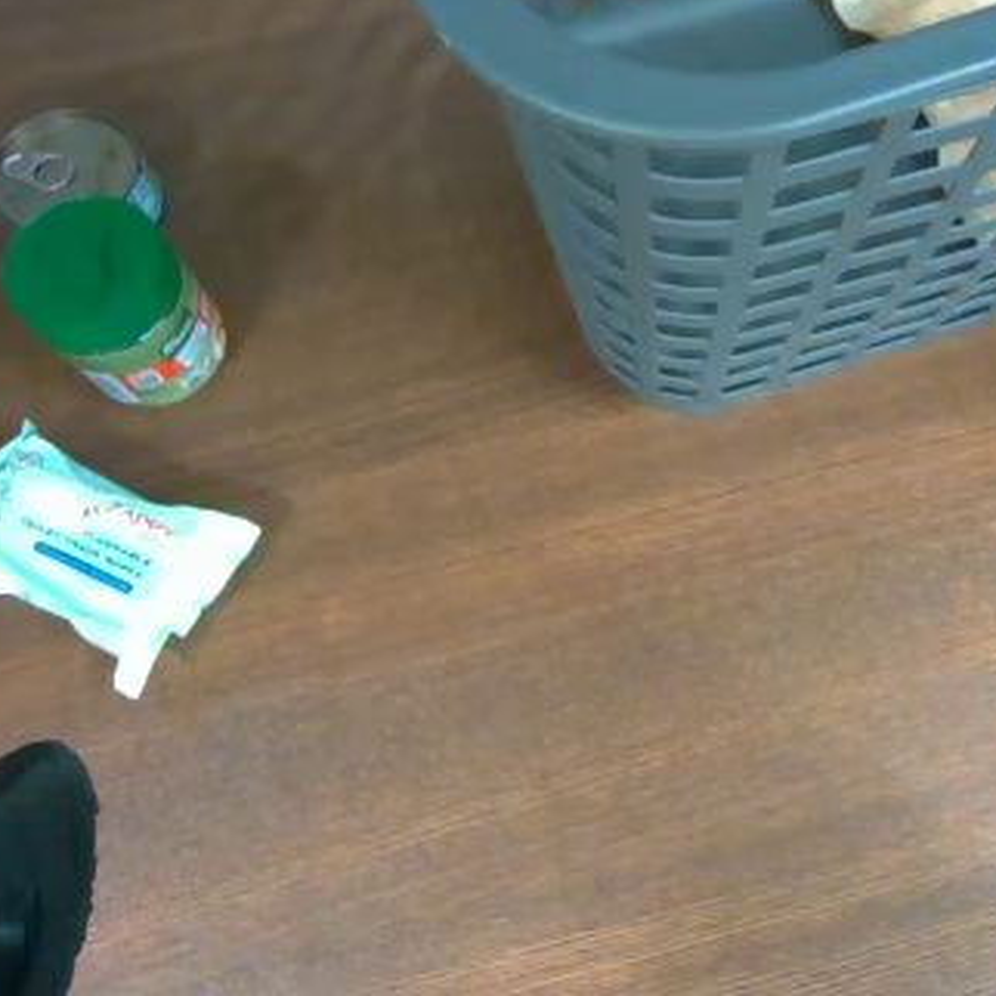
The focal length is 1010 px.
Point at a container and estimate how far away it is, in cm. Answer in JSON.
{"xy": [103, 289], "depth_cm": 41.4}
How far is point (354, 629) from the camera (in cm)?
44.4
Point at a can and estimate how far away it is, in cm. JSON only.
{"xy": [69, 159], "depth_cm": 49.4}
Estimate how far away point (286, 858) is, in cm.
40.8
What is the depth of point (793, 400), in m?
0.488
